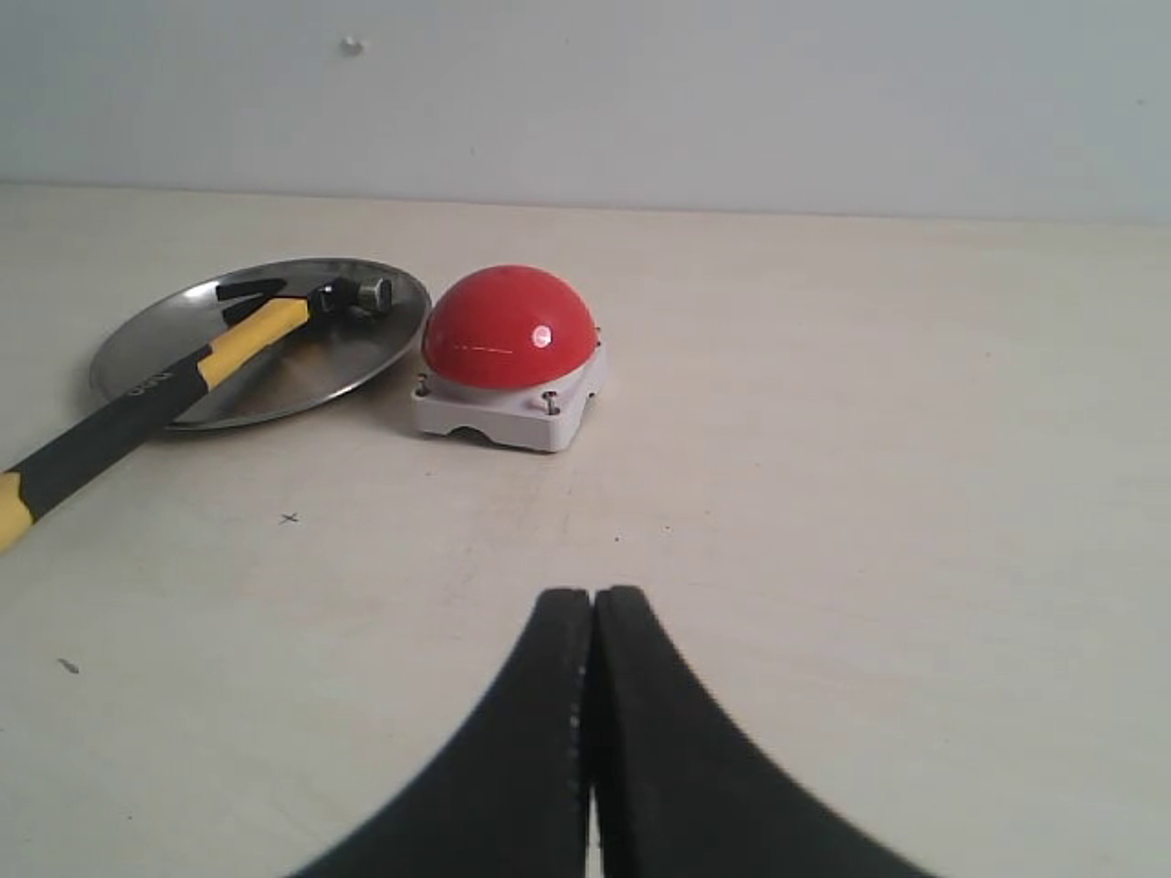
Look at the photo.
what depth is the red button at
around 43.5 cm

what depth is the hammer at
around 50.5 cm

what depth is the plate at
around 54.7 cm

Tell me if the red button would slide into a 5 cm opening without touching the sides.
no

